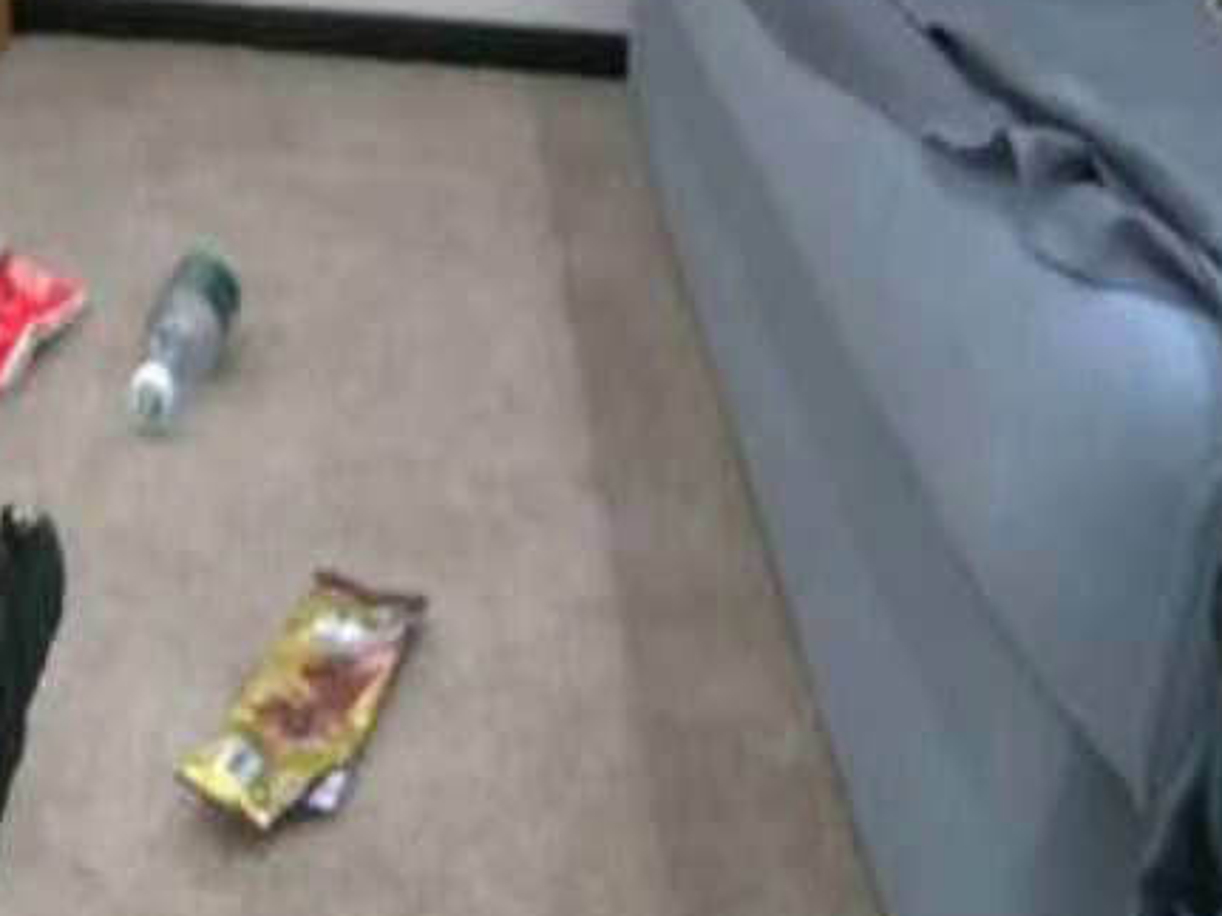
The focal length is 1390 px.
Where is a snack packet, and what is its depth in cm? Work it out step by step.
Location: (301, 718)
Opposite edges: (261, 661), (367, 738)
Size in the image = √((367 − 261)² + (738 − 661)²) = 131 px
Physical size ≈ 7.8 cm
Depth = focal length × physical size / size in the image = 1390 × 7.8 / 131 = 82.8 cm
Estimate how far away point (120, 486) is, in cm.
97.6
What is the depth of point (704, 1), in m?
1.151
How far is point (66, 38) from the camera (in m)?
1.844
